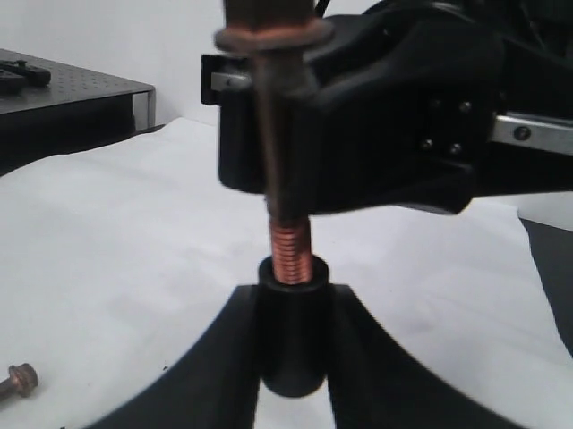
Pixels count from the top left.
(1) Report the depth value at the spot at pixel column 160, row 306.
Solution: Close to 34.7 cm.
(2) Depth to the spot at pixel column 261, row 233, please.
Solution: Close to 48.1 cm.
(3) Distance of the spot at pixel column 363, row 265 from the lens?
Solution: The spot at pixel column 363, row 265 sits about 45.2 cm away.
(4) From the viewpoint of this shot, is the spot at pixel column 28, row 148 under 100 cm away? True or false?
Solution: true
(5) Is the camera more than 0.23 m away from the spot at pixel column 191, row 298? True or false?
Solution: true
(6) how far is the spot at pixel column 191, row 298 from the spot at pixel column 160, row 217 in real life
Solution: ~14.4 cm
